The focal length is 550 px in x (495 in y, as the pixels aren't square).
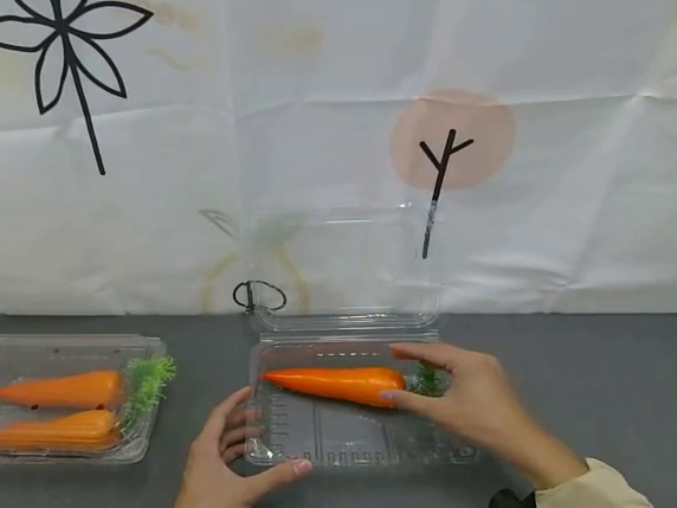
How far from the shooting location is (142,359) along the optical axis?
0.54 metres

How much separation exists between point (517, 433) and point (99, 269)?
48.4cm

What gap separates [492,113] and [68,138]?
0.39 m

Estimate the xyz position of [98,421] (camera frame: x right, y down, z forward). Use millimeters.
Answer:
(-241, 188, 520)

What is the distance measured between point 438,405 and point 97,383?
0.35m

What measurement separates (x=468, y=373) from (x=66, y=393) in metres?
0.41

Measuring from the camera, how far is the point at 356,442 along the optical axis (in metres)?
0.56

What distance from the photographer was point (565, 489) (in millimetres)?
406

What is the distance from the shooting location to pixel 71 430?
511 millimetres

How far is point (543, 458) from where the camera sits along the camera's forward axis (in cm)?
43.1

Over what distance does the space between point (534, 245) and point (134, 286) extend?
464 millimetres

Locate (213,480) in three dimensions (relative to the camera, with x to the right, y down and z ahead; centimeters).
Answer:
(-10.5, 21.3, 44.6)

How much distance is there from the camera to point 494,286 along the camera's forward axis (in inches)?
26.60

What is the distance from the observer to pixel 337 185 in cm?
58.1

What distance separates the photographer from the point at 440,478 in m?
0.54

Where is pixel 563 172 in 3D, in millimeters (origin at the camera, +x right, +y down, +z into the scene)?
(215, -86, 588)

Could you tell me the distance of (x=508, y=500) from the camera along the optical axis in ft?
1.57
